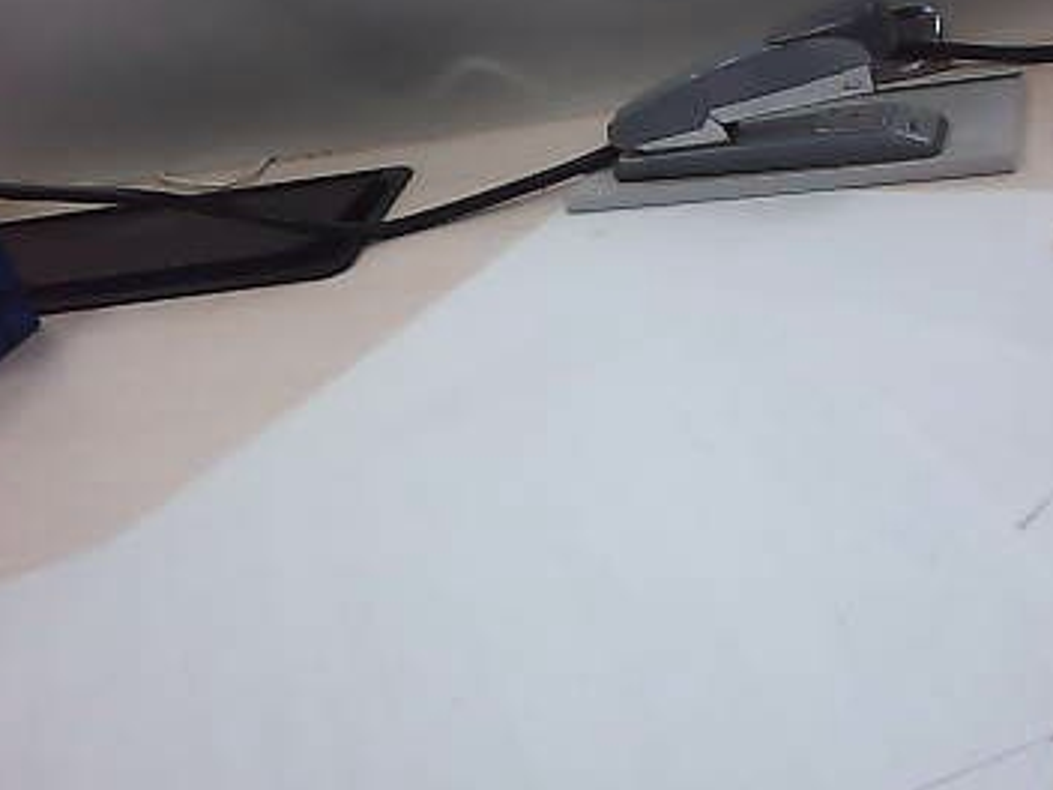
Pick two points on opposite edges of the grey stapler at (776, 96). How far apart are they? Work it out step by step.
Physical span: about 5.1 cm
Edge pixels: (772, 34), (782, 169)
Apparent span = sqrt((782 - 772)^2 + (169 - 34)^2) = 135 px
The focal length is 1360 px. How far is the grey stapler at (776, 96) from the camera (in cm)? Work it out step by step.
Depth = focal length * physical span / apparent span = 1360 * 5.1 / 135 = 51.4 cm
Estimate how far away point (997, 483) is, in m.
0.351
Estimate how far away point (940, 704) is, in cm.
29.2
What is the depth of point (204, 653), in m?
0.361
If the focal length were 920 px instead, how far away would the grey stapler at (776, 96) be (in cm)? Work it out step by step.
Depth = focal length * physical span / apparent span = 920 * 5.1 / 135 = 34.8 cm
